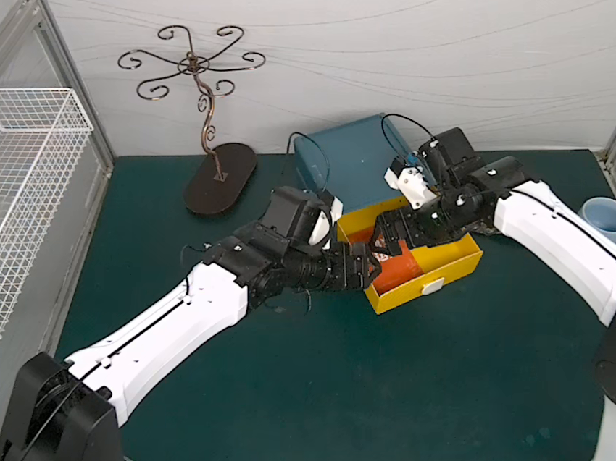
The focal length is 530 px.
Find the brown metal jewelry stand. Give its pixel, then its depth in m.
(223, 171), 1.170 m
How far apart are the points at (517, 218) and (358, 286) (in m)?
0.230
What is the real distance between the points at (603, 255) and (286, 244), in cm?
34.4
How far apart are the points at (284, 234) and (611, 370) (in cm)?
37.6
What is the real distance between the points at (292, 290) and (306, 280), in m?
0.023
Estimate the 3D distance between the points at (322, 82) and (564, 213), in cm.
67.4
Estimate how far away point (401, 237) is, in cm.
77.5
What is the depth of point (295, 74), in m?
1.110
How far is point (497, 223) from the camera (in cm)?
63.5
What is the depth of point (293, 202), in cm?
63.4
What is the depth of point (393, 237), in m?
0.777
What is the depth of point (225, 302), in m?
0.546
